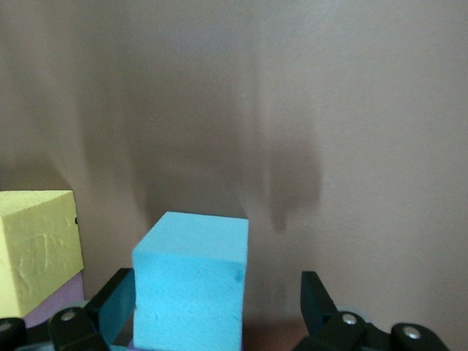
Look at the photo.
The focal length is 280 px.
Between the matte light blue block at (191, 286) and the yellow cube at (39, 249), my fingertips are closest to the matte light blue block.
